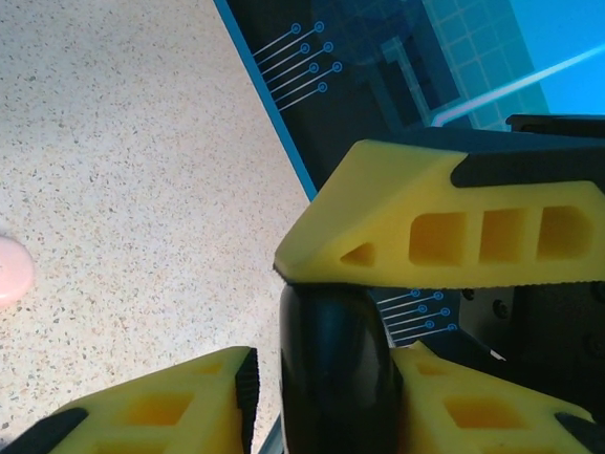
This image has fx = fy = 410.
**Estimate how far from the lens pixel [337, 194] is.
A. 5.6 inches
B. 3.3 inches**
B.

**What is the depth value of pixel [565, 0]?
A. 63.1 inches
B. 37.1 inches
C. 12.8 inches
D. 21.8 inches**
D.

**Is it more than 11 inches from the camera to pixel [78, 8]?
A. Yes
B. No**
A.

